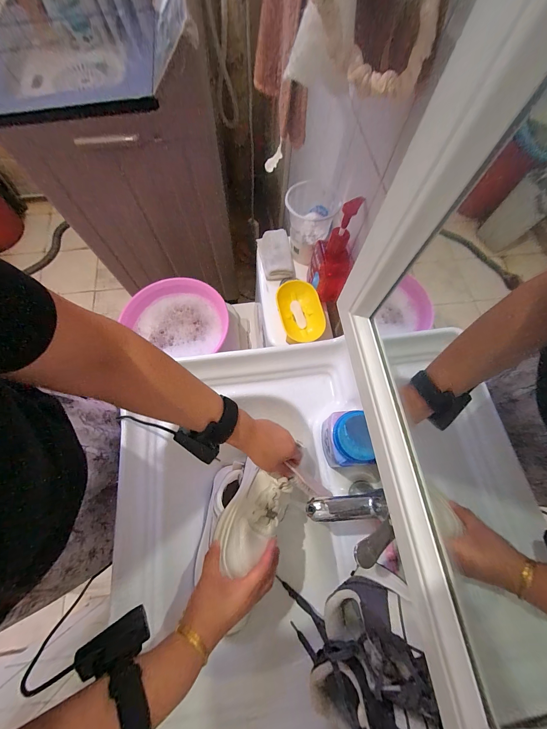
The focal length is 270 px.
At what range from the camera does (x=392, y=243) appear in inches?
7.03

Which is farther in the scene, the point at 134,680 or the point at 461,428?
the point at 461,428

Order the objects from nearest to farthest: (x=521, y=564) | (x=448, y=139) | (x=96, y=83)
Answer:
(x=448, y=139)
(x=521, y=564)
(x=96, y=83)

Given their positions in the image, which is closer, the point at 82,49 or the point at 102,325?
the point at 102,325

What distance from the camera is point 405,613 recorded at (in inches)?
12.95

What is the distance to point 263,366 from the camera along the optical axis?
56.9 centimetres

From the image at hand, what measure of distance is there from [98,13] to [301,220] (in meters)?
1.530

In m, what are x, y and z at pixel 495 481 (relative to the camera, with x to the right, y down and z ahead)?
(0.441, 0.232, 0.539)

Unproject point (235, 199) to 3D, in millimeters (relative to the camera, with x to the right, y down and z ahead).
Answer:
(-175, -759, 1250)

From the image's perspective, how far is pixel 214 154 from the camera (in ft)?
2.791

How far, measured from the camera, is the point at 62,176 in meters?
0.754

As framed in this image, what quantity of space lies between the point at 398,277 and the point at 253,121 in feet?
3.414

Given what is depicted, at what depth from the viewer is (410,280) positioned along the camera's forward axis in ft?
2.907

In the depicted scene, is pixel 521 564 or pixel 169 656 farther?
pixel 521 564

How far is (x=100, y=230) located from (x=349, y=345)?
105.7cm

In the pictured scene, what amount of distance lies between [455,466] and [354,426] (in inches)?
13.59

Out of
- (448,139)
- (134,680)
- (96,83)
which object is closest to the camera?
(448,139)

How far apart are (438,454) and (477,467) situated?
0.230ft

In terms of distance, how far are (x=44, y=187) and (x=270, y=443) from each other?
0.973 metres

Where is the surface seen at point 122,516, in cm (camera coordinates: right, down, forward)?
(-25.4, 25.7, 45.8)

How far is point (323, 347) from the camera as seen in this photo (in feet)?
1.869

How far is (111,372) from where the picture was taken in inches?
11.41

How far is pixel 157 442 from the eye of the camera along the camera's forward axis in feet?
1.718
